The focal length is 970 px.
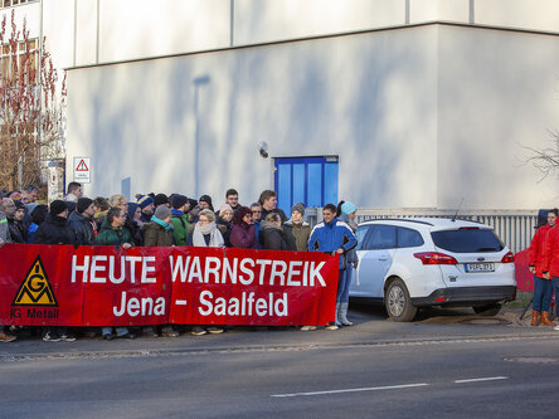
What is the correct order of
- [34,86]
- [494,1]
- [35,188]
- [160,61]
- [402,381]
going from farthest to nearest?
[34,86]
[160,61]
[494,1]
[35,188]
[402,381]

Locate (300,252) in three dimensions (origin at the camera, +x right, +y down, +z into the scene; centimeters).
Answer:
(32, 66, 1502)

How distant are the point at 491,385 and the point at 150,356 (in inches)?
172

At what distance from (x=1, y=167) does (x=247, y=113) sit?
523 inches

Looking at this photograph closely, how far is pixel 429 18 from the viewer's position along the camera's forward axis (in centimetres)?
2422

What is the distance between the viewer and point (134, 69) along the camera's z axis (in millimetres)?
31325

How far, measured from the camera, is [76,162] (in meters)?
25.4

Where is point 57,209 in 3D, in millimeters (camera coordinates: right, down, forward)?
(-3076, 0, 13355)

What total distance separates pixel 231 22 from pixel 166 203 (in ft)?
43.5

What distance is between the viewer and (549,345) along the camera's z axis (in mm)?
13361

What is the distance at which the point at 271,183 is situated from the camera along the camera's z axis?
2760cm

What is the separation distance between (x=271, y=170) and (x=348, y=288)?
40.4 ft

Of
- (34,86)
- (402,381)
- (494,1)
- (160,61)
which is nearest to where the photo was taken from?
(402,381)

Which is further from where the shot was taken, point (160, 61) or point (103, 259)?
point (160, 61)

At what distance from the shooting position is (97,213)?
1487cm

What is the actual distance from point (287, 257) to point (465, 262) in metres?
2.89

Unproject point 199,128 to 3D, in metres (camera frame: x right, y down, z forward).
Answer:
(-2.43, -2.45, 29.47)

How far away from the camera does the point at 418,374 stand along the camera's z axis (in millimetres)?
10526

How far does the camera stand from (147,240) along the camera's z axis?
1413 cm

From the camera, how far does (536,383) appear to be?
9.95 m

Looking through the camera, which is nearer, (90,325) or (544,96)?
(90,325)

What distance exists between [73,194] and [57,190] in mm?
11509
